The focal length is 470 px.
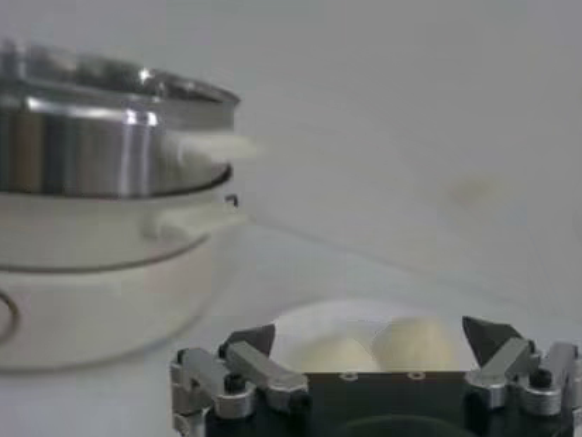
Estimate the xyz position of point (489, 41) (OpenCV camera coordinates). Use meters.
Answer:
(0.259, -0.231, 0.577)

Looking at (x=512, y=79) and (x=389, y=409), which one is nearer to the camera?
(x=389, y=409)

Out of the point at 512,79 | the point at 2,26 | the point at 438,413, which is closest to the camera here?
the point at 438,413

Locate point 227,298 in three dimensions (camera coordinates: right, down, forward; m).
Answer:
(-0.066, 0.086, 0.513)

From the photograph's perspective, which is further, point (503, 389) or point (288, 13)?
point (288, 13)

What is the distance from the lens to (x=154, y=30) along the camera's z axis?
77.9cm

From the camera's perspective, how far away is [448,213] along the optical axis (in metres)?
0.64

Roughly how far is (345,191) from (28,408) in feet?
1.57

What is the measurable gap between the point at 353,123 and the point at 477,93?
6.97 inches

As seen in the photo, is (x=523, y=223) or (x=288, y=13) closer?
(x=523, y=223)

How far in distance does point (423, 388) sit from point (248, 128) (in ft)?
2.07

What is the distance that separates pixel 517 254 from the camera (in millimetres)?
615

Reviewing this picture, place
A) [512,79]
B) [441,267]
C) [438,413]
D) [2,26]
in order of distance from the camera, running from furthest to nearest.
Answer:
[2,26], [441,267], [512,79], [438,413]

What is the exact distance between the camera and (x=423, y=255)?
66.8cm

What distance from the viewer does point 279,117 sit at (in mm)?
714

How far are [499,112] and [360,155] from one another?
0.663 ft

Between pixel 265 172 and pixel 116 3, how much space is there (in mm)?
375

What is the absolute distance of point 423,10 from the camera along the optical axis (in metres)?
0.60

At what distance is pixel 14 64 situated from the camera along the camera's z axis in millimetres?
499

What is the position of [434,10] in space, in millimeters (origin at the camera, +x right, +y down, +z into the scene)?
(191, -276, 597)

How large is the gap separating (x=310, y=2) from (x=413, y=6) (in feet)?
0.49

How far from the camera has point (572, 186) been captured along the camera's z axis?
571mm

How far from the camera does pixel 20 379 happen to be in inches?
13.65
